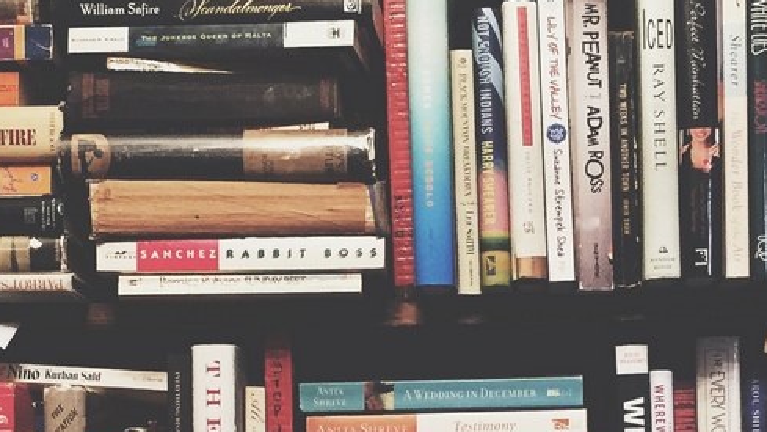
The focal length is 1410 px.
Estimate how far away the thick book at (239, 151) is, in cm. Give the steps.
Opposite edges: (61, 155), (378, 155)
Actual size ≈ 26.7 cm
Size in pixels = 378 − 61 = 317 px
Depth = focal length × actual size ÷ size in pixels = 1410 × 26.7 ÷ 317 = 118.8 cm
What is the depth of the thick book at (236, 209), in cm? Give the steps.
Opposite edges: (89, 209), (383, 209)
Actual size ≈ 24.7 cm
Size in pixels = 383 − 89 = 294 px
Depth = focal length × actual size ÷ size in pixels = 1410 × 24.7 ÷ 294 = 118.5 cm
